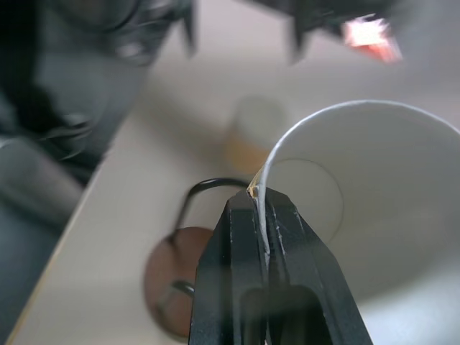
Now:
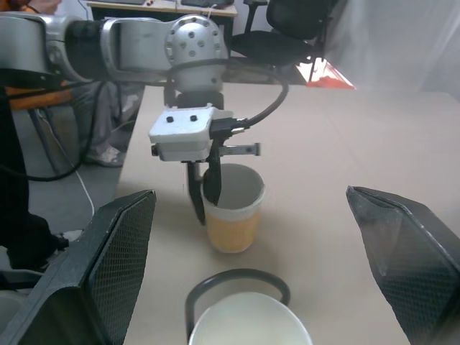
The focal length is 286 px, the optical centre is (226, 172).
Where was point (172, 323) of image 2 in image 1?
[164, 215]
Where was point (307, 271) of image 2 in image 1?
hidden
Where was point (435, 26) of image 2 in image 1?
out of view
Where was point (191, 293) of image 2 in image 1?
[186, 198]
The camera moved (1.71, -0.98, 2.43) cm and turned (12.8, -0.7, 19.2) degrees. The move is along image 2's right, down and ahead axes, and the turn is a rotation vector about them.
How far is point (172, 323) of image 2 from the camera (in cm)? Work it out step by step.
Same point in image 1: (164, 215)
Lens distortion: small
With the camera's turn undone = (164, 215) rotated by (-12.8, 0.7, -19.2) degrees = (193, 302)
Shift in x = 193 - 172 = 21 px
Pixels from centre = 193 - 226 = -33 px
Depth = (focal length * move right - pixels from centre * move ahead) / shift = (286 * 1.71 - (-33) * 2.43) / 21 = (489.06 - (-80.19)) / 21 = 569.25 / 21 = 27.1 cm
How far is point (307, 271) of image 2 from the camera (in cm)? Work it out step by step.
Same point in image 1: hidden, so can't triangulate
Estimated depth: about 31.7 cm
